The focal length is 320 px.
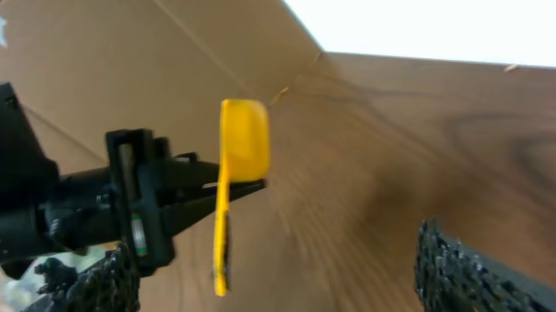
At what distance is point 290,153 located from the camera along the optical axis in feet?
2.043

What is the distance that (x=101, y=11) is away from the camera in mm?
671

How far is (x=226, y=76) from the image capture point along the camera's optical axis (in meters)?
0.807

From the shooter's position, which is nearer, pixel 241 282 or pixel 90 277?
pixel 90 277

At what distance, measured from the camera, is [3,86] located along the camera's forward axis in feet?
0.610

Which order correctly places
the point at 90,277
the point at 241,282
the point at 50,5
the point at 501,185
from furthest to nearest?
the point at 50,5 → the point at 241,282 → the point at 501,185 → the point at 90,277

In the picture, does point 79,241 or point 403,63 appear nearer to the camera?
point 79,241

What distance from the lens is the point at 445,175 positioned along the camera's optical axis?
354mm

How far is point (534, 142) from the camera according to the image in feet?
1.023

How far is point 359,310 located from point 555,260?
6.55 inches

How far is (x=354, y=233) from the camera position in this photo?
38.9cm

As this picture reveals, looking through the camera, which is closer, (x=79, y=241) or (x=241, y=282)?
(x=79, y=241)

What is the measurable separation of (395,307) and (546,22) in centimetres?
31.3

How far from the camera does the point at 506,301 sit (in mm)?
62

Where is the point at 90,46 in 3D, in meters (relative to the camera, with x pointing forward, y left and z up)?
(0.685, 0.424, 0.249)

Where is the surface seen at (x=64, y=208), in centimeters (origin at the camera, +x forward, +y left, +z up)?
(20.0, 14.1, -3.5)

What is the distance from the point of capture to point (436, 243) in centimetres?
8.5

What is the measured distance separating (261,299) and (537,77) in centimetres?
42.0

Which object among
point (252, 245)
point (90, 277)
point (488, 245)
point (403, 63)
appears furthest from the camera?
point (403, 63)

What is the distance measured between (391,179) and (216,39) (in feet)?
1.865

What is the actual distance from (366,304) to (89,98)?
72.5 cm

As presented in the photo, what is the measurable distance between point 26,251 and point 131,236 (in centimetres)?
7.7

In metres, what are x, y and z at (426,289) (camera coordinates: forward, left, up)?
(0.090, -0.042, -0.038)
